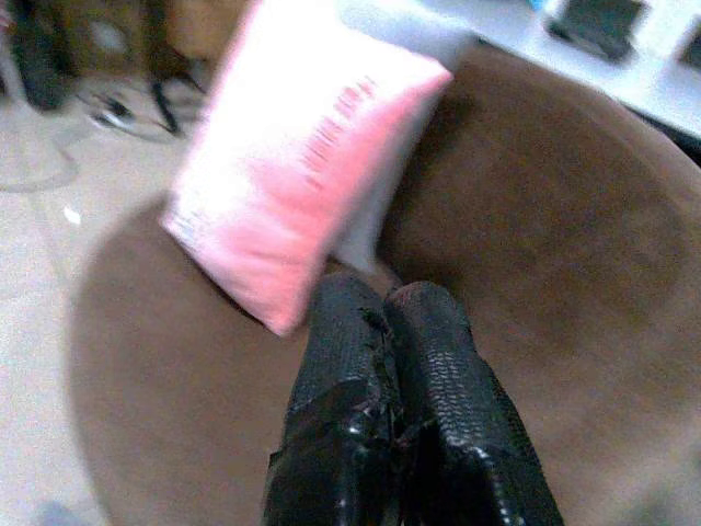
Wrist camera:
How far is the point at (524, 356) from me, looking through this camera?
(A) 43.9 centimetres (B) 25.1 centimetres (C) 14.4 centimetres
A
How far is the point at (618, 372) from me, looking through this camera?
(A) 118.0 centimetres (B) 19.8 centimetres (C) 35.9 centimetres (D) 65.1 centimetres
C
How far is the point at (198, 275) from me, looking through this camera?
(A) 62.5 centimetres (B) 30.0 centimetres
A
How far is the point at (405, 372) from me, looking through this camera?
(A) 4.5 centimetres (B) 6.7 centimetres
B
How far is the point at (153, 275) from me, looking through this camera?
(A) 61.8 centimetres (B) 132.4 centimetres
A
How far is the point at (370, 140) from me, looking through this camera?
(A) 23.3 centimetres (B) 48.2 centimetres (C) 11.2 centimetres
B
